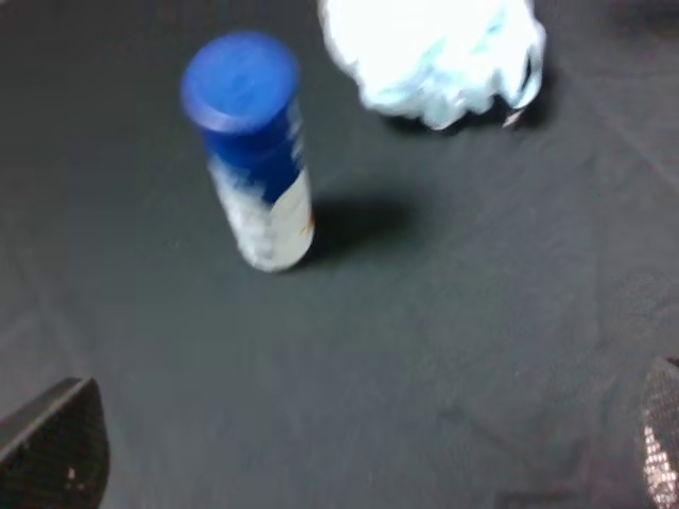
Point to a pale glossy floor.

not in this picture

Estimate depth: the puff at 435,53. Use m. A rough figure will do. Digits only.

0.41

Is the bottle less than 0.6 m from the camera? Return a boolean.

true

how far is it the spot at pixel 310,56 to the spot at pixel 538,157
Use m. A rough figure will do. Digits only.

0.19

